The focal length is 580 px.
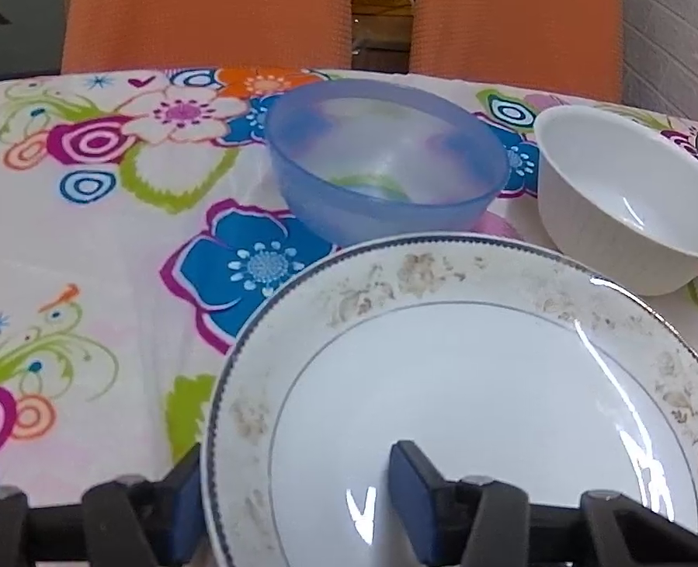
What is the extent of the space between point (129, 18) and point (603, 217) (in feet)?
2.162

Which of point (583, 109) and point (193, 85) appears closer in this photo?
point (583, 109)

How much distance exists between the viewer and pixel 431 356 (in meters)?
0.194

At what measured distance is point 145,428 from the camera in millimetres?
166

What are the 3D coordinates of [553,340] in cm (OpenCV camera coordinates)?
(7.6, 2.0, 20.3)

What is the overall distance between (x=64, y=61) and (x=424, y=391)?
701mm

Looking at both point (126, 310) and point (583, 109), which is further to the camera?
point (583, 109)

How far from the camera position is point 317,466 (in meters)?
0.160

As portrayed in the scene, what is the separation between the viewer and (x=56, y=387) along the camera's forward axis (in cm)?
16.9

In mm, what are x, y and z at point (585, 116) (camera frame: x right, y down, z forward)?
(122, -87, 273)

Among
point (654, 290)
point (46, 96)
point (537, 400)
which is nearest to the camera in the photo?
point (537, 400)

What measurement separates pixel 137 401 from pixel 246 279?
0.066 m

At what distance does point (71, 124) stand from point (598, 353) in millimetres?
278

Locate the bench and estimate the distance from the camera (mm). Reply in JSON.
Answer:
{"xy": [3, 265], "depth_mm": 203}

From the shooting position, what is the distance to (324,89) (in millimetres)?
254

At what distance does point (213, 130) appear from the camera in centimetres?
28.9

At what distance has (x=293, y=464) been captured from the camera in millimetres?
157

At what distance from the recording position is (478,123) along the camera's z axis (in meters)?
0.248
